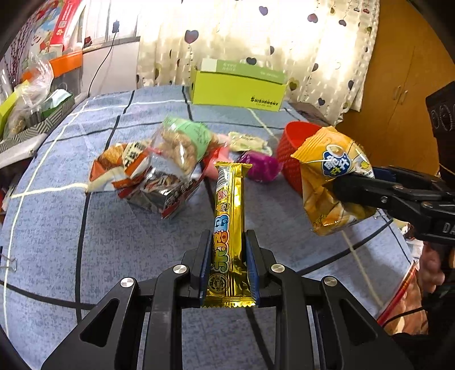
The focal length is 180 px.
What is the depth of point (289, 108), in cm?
54.9
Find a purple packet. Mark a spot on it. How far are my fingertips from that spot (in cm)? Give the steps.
Where the fingertips would meet: pixel (225, 236), depth ≈ 13.1 cm
Purple packet: pixel (260, 168), depth ≈ 23.0 cm
Forward = object depth − fingertip depth = 23.0 − 13.1 = 9.9 cm
Right of the fingertips ≈ 4.7 cm
Down from the fingertips ≈ -6.5 cm
Distance = √(forward² + right² + down²) = √(9.9² + 4.7² + (-6.5)²) = 12.7 cm
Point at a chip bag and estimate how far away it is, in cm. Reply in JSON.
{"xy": [318, 191], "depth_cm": 11.3}
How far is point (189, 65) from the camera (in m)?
0.57
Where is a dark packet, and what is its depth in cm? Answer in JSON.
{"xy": [165, 193], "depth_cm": 16.8}
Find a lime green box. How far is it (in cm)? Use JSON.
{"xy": [239, 85], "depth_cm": 41.0}
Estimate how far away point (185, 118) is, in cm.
35.1
